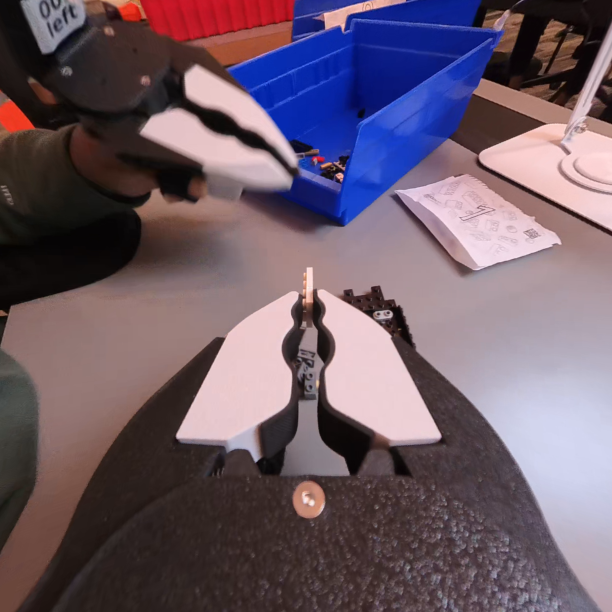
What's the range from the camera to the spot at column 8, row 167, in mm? 252
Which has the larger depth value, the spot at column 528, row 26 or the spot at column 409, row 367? spot at column 528, row 26
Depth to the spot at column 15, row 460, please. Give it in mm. 170
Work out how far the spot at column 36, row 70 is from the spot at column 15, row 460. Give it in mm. 239
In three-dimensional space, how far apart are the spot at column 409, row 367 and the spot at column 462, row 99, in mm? 404
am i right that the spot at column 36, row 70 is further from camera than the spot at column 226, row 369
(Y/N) Y
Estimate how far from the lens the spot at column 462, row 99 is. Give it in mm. 333
